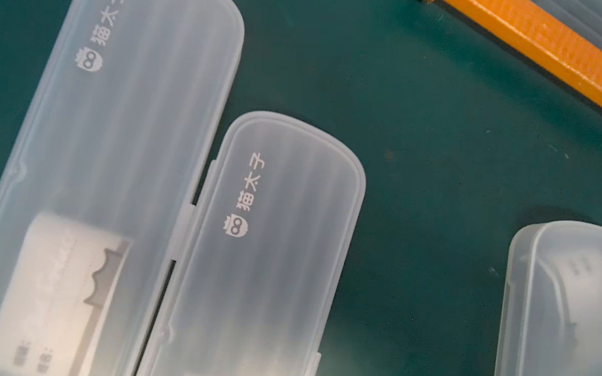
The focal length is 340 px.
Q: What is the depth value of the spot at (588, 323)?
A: The camera is 19.7 cm from the spot at (588, 323).
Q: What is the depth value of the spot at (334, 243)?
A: 16.8 cm from the camera.
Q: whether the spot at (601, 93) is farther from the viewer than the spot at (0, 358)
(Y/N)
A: Y
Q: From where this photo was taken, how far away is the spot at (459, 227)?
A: I'd say 19.6 cm.
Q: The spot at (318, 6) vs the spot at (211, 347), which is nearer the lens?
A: The spot at (211, 347), I think.
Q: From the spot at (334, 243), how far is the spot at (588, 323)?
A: About 15.7 cm apart.
